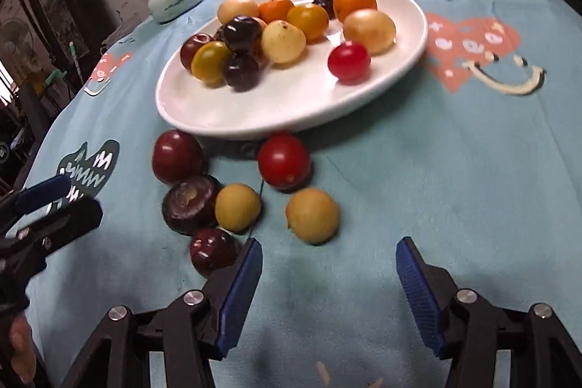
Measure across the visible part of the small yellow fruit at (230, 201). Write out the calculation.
Actual size ≈ 2.6 cm
Edges: (219, 190), (252, 223)
Size in pixels = √((252 − 219)² + (223 − 190)²) = 47 px
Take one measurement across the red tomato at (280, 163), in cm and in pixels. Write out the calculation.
Actual size ≈ 3.0 cm
Edges: (260, 174), (306, 150)
Size in pixels = √((306 − 260)² + (174 − 150)²) = 52 px
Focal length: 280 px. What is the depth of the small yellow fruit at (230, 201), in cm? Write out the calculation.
Distance from the camera = focal length × actual size ÷ size in pixels = 280 × 2.6 ÷ 47 = 15.5 cm
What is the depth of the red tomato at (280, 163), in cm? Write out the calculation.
Distance from the camera = focal length × actual size ÷ size in pixels = 280 × 3.0 ÷ 52 = 16.2 cm
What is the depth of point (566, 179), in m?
0.13
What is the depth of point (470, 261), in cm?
12.2
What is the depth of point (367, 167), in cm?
16.6
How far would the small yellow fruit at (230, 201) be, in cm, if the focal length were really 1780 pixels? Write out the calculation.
Distance from the camera = focal length × actual size ÷ size in pixels = 1780 × 2.6 ÷ 47 = 98.5 cm
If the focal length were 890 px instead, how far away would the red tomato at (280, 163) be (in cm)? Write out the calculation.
Distance from the camera = focal length × actual size ÷ size in pixels = 890 × 3.0 ÷ 52 = 51.3 cm
